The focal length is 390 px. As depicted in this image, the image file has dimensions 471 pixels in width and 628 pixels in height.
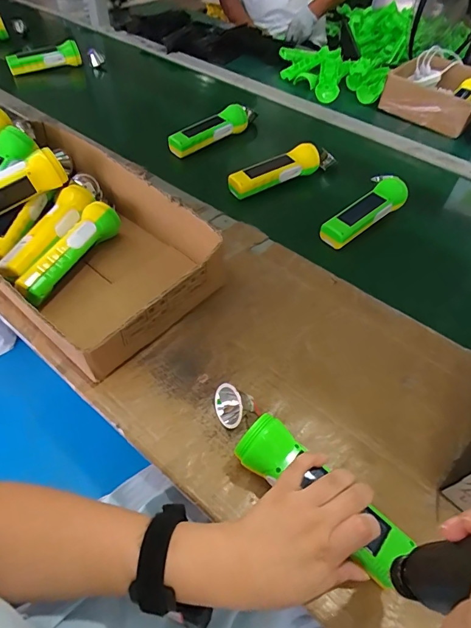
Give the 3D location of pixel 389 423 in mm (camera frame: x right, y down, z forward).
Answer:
(163, 116, 412)

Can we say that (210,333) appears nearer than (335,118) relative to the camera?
Yes

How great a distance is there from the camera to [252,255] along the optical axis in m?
0.56

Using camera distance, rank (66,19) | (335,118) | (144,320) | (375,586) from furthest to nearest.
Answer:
(66,19), (335,118), (144,320), (375,586)

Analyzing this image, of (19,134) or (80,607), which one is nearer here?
(80,607)

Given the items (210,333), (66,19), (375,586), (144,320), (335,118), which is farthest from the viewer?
(66,19)

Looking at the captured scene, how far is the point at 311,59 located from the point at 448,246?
1.883 feet

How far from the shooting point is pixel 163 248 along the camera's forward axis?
1.700 feet

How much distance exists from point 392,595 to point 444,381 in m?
0.22

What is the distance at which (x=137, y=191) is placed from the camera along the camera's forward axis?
1.760 feet

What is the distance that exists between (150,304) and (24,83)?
0.89m

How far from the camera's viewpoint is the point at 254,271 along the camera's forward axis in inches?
20.96

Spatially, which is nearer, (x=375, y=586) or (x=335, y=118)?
(x=375, y=586)

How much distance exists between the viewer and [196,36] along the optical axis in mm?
1049

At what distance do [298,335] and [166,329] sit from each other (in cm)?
16.1

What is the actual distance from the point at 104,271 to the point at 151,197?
0.387ft

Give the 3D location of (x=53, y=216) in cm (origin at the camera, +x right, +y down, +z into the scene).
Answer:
(-24.6, -13.2, 52.5)

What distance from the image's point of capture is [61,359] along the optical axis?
17.31 inches

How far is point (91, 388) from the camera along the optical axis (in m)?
0.42

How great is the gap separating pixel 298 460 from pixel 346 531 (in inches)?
2.55

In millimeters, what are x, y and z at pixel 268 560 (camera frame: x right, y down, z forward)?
(24, 181, 286)

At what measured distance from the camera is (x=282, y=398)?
42.6 centimetres

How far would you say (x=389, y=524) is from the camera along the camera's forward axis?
1.057 ft
